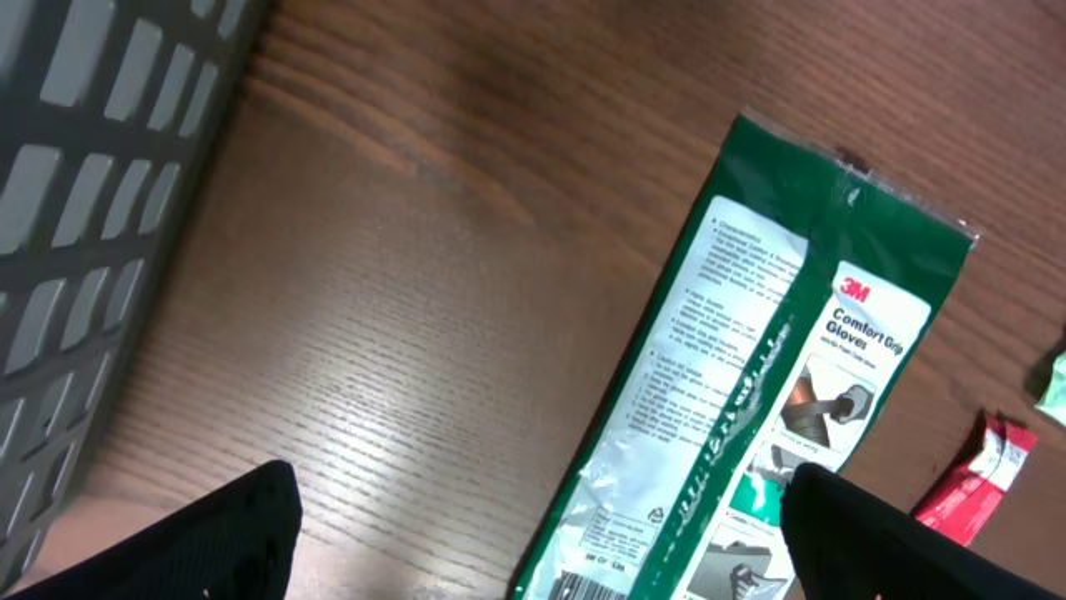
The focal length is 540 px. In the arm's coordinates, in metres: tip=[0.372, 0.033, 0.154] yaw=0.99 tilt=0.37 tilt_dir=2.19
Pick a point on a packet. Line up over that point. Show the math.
Packet: pixel (808, 277)
Spot straight below the gripper: (487, 334)
Error right in the image ~ 0.150 m
Error up in the image ~ 0.029 m
Image right, in the arm's axes = (cos(yaw), sin(yaw)) = (cos(0.99), sin(0.99)) = (0.549, 0.836)
Image up, in the arm's axes = (-sin(yaw), cos(yaw)) = (-0.836, 0.549)
Move = error right * image right + error up * image up = 0.150 * (0.549, 0.836) + 0.029 * (-0.836, 0.549) = (0.058, 0.141) m
New position = tip + move = (0.372, 0.033) + (0.058, 0.141) = (0.430, 0.174) m
Distance to move = sqrt(0.058**2 + 0.141**2) = 0.152 m
Lined up before moving (within 0.02 m)? 0.152 >= 0.02, so no
